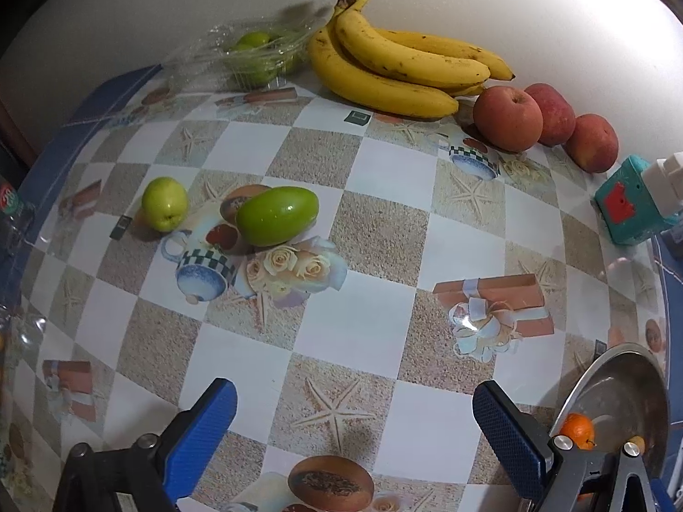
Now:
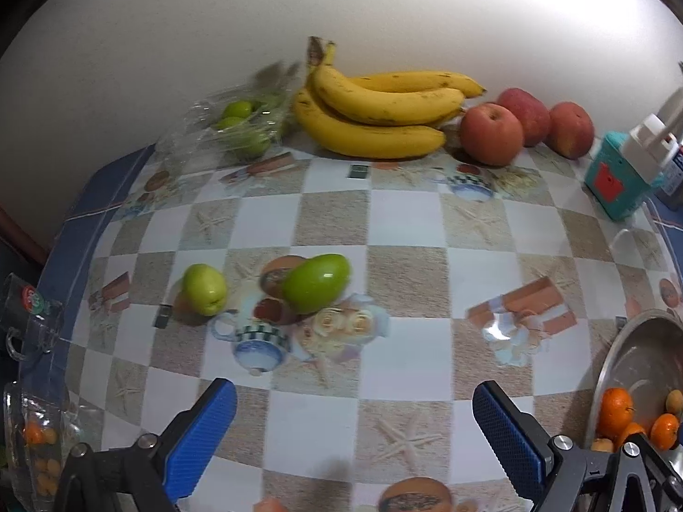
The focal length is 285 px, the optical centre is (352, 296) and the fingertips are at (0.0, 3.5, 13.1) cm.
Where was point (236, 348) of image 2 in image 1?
[180, 271]
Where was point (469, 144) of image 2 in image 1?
[483, 121]
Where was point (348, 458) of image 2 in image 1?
[267, 416]
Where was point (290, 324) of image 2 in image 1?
[241, 255]
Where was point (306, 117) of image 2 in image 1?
[319, 55]
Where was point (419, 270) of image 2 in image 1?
[394, 228]
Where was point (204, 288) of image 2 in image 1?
[162, 201]
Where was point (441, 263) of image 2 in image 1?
[420, 227]
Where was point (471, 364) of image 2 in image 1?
[427, 344]
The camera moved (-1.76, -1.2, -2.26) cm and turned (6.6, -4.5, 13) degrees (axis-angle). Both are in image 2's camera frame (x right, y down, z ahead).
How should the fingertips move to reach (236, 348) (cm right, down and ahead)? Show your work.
Same point in image 1: (180, 271)
Lens distortion: too large to triangulate
Depth ~ 21.2 cm
Right of the camera ~ -9.3 cm
Down from the camera ~ 4.1 cm
From the fingertips = (right, down, depth) - fingertips = (-9.3, 4.1, 21.2) - (0.0, 3.5, 13.1) = (-9.3, 0.6, 8.1) cm
If I closed now, would that point be between the fingertips? no
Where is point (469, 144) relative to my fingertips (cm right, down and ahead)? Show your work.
Same point in image 1: (483, 121)
Lens distortion: too large to triangulate
Depth ~ 24.5 cm
Right of the camera ~ 12.1 cm
Down from the camera ~ -15.8 cm
From the fingertips = (right, down, depth) - fingertips = (12.1, -15.8, 24.5) - (0.0, 3.5, 13.1) = (12.1, -19.3, 11.4) cm
If I closed now, would that point be between the fingertips? no
